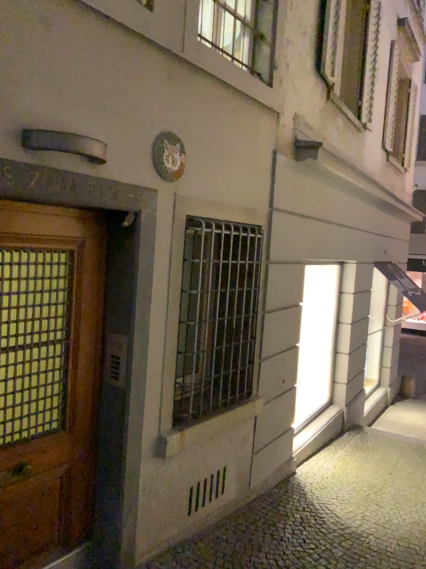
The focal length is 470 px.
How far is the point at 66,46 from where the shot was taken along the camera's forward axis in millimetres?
2166

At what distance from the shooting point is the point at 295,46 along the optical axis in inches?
160

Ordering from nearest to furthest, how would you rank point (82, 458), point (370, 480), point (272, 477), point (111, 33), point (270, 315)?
point (111, 33), point (82, 458), point (270, 315), point (272, 477), point (370, 480)

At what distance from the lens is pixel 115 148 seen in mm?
2459

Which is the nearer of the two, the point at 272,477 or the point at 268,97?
the point at 268,97

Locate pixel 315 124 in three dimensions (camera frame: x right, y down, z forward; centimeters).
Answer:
(97, -144, 445)

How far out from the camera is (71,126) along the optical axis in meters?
2.23

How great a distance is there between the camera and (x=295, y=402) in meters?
4.75

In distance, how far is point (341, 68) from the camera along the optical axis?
4.82 metres

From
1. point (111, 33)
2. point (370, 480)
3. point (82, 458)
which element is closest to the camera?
point (111, 33)

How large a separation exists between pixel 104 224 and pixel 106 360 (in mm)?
780

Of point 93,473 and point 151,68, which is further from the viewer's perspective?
point 93,473

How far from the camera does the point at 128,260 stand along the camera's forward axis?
2.67 meters

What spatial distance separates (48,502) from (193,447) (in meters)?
1.03

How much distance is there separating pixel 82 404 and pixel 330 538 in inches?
85.7

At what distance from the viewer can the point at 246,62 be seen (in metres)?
3.61

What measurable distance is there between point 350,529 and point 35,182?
3410 millimetres

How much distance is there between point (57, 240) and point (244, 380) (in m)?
1.93

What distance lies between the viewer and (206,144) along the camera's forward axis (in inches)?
122

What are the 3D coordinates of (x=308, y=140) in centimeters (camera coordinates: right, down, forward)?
(87, -124, 426)

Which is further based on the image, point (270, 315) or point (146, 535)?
point (270, 315)

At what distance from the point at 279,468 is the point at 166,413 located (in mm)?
1978

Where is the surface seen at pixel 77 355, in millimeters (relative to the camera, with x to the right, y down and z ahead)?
(-763, 438, 2682)
